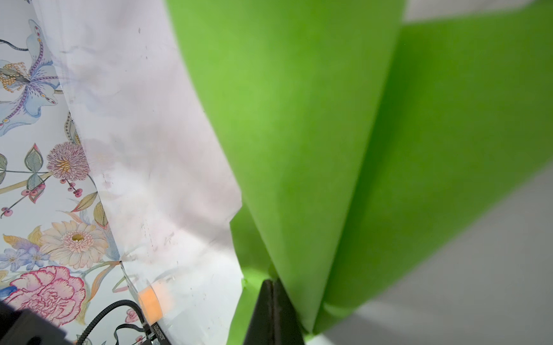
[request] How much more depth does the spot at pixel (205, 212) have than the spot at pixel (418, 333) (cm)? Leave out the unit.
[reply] 7
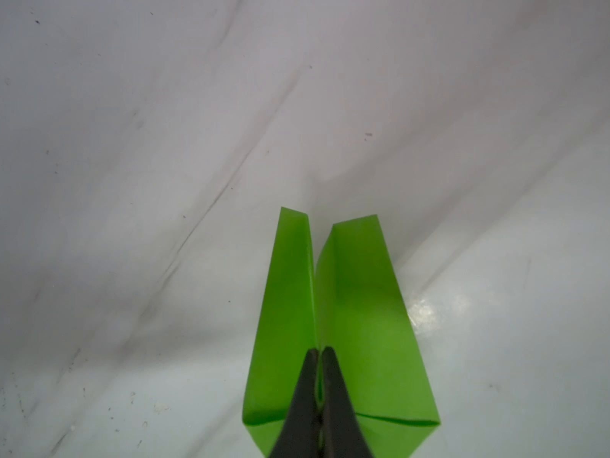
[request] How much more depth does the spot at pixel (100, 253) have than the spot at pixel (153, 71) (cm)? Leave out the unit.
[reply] 3
